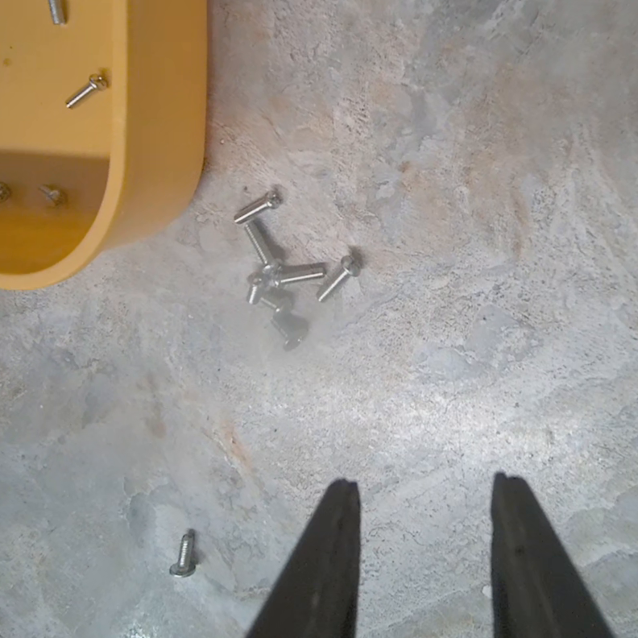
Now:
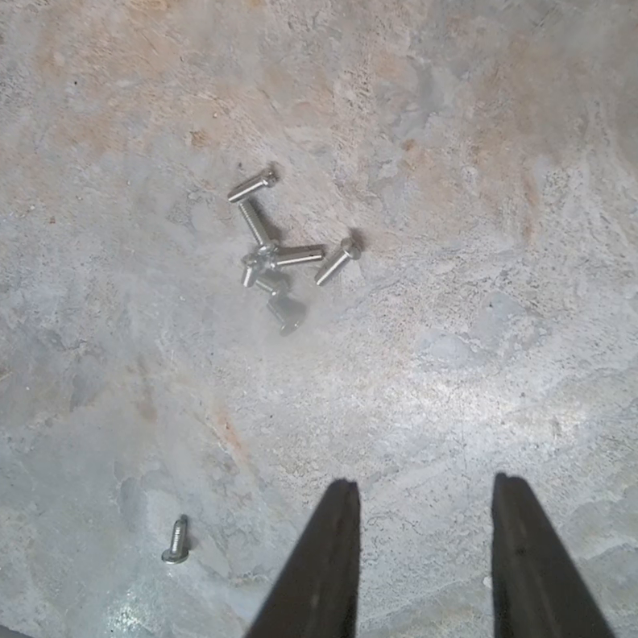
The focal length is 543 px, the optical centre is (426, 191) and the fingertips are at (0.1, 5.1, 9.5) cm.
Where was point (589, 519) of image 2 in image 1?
[583, 527]
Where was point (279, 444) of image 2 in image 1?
[283, 457]
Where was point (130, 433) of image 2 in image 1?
[139, 449]
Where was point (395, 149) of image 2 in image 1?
[392, 171]
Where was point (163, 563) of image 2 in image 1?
[171, 577]
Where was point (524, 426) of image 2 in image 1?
[519, 435]
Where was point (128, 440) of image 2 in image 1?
[138, 455]
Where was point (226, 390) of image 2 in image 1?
[233, 405]
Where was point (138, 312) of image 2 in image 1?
[149, 331]
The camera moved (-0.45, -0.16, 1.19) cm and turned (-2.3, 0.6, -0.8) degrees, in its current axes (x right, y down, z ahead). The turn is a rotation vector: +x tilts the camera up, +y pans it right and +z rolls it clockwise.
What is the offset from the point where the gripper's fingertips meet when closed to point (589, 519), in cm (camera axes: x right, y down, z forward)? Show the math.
Match in image 1: (583, 527)
Lens distortion: small
Corrected for the turn = (583, 527) rotated by (2.3, -0.6, 0.8) degrees = (569, 499)
Disparity in x = 569 - 589 = -20 px
Pixels from centre = 569 - 426 = 143 px
Depth = (focal length × move right - pixels from centre × move ahead) / disparity = (543 × (-0.45) - 143 × 1.19) / (-20) = (-244.35 - 170.17) / (-20) = -414.52 / (-20) = 20.7 cm
Right of the camera ≈ 6.2 cm
Down from the camera ≈ 11.7 cm
From the fingertips = (right, down, depth) - fingertips = (6.2, 11.7, 20.7) - (0.1, 5.1, 9.5) = (6.1, 6.6, 11.2) cm
Between the fingers? no
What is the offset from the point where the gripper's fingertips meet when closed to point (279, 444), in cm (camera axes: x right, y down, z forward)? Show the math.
Match in image 1: (283, 457)
Lens distortion: small
Corrected for the turn = (283, 457) rotated by (2.3, -0.6, 0.8) degrees = (276, 429)
Disparity in y = 429 - 444 = -15 px
Pixels from centre = 429 - 191 = 238 px
Depth = (focal length × move down - pixels from centre × move ahead) / disparity = (543 × (-0.16) - 238 × 1.19) / (-15) = (-86.88 - 283.22) / (-15) = -370.1 / (-15) = 24.7 cm
Right of the camera ≈ -6.7 cm
Down from the camera ≈ 10.7 cm
From the fingertips = (right, down, depth) - fingertips = (-6.7, 10.7, 24.7) - (0.1, 5.1, 9.5) = (-6.8, 5.6, 15.2) cm
Between the fingers? no
